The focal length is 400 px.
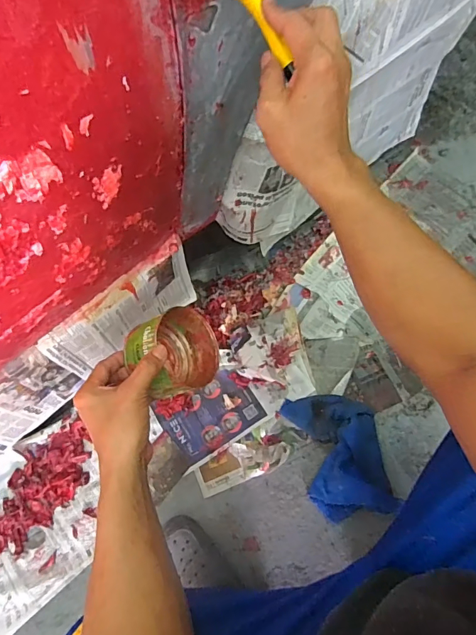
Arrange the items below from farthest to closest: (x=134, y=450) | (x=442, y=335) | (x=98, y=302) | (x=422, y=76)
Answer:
(x=422, y=76), (x=98, y=302), (x=134, y=450), (x=442, y=335)

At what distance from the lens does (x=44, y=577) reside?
2.519 ft

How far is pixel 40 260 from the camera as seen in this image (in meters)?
0.491

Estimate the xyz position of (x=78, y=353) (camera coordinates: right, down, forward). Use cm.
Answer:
(-29.3, 6.8, 72.9)

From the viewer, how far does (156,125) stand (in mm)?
479

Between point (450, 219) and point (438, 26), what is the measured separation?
0.438m

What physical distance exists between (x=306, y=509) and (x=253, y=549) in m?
0.134

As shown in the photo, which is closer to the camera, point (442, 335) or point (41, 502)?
point (442, 335)

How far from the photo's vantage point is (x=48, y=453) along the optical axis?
0.839m

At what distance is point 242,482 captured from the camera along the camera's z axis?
0.835 m

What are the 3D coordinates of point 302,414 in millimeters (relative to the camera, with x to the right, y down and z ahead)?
(137, 208, 858)

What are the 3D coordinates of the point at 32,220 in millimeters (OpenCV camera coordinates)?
(-226, -106, 444)

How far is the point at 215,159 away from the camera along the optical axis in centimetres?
60.0

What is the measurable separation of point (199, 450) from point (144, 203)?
21.15 inches

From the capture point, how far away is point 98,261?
0.583 meters

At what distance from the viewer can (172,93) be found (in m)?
0.465

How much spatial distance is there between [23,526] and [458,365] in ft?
2.859

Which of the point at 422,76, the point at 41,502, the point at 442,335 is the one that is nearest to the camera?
the point at 442,335

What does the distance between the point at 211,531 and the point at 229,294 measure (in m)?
0.517

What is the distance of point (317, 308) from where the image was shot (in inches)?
37.81

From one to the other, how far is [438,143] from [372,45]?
0.594 m

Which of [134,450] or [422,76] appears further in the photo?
[422,76]
